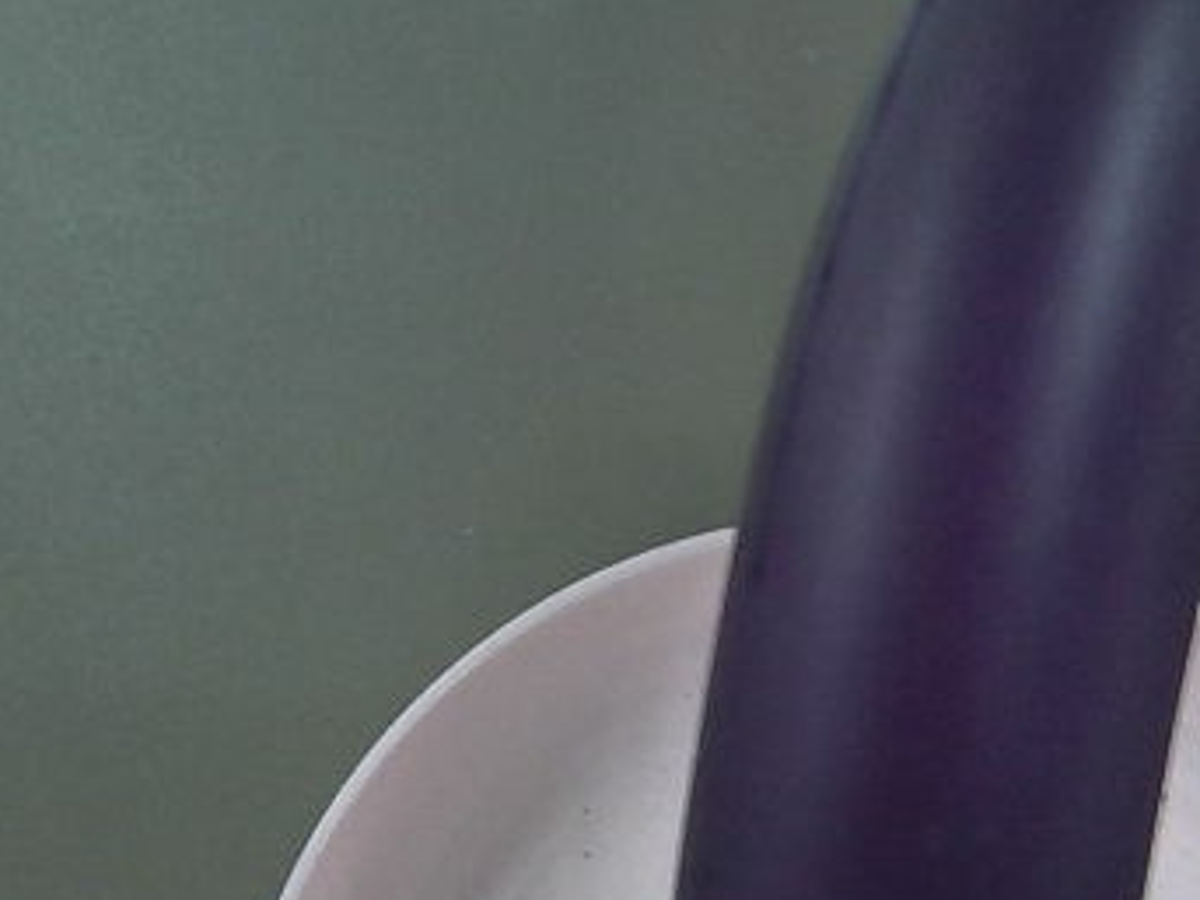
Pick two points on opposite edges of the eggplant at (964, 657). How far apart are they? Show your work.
Actual span ~ 2.3 cm
Opposite edges: (727, 609), (1176, 700)
Apparent span = sqrt((1176 - 727)**2 + (700 - 609)**2) = 458 px
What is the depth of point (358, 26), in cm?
31.5
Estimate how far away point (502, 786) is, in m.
0.28
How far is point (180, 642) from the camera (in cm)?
30.8
